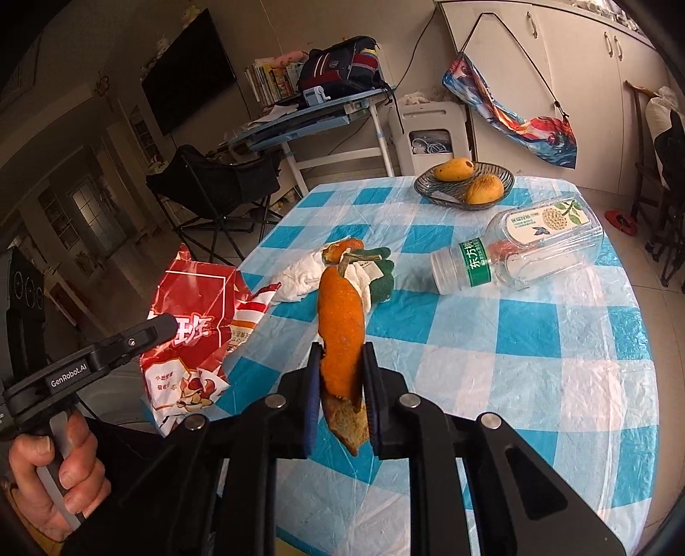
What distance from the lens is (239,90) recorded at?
1367 millimetres

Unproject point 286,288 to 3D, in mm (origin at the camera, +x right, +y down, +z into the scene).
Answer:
(-60, 2, 280)

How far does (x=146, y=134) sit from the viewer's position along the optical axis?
209.3 cm

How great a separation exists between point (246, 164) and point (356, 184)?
732 millimetres

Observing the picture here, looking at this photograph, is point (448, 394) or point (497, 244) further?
point (497, 244)

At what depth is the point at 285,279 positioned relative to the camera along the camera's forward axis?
287 millimetres

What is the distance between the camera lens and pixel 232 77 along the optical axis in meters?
1.249

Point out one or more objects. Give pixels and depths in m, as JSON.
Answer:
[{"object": "desk", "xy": [535, 363], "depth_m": 0.146}, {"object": "green label", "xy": [476, 262], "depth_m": 0.190}]

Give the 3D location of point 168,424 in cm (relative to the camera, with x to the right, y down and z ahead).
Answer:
(-10.9, 8.6, 12.2)

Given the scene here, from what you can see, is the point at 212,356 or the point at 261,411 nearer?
the point at 261,411

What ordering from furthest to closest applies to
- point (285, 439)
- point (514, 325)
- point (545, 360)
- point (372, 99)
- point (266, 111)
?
point (266, 111) → point (372, 99) → point (514, 325) → point (545, 360) → point (285, 439)

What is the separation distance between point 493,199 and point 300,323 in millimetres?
276

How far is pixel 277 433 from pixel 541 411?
163 millimetres

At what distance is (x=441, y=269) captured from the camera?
20.3 cm

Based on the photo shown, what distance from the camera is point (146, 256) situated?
245.2 centimetres

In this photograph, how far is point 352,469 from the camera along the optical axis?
0.457 ft

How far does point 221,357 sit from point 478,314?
0.195 meters

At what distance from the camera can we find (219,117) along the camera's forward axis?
5.213 ft
